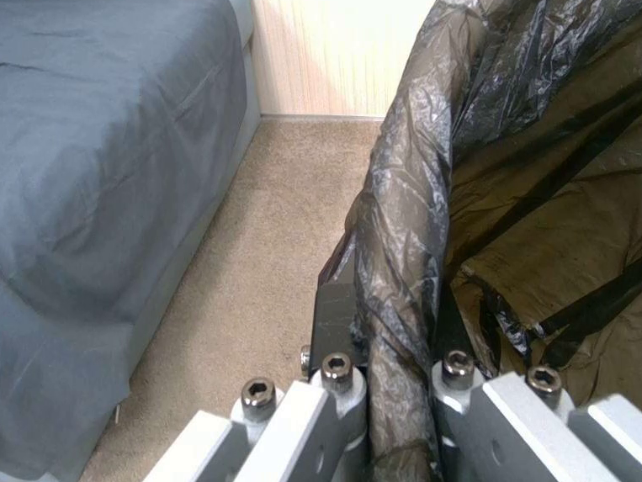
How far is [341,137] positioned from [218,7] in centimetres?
36.7

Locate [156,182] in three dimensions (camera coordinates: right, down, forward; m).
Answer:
(-0.229, -0.062, 0.597)

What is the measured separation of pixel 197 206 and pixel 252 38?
1.501 ft

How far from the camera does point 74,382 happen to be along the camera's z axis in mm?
452

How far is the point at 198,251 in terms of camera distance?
2.768ft

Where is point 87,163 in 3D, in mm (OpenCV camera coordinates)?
(-270, -68, 497)

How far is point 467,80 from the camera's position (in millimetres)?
114

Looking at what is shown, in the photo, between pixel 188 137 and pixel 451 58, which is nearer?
pixel 451 58

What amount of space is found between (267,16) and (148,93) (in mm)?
465

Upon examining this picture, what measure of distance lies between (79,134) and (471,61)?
1.719ft

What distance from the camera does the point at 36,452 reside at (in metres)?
0.45

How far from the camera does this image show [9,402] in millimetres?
408

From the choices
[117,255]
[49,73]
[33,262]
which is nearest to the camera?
[33,262]

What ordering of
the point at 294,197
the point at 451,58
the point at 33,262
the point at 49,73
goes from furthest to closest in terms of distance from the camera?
the point at 294,197, the point at 49,73, the point at 33,262, the point at 451,58

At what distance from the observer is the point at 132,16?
0.75 meters

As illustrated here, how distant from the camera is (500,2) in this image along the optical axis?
4.63 inches

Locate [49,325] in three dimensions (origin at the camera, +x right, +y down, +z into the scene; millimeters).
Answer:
(-269, 63, 425)

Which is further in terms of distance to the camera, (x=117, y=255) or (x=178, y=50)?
(x=178, y=50)

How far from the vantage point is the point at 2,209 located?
429mm

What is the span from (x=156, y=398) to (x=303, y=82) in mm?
672

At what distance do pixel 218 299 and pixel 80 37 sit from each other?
15.81 inches

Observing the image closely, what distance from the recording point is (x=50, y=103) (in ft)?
1.87

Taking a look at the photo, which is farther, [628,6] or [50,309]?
[50,309]
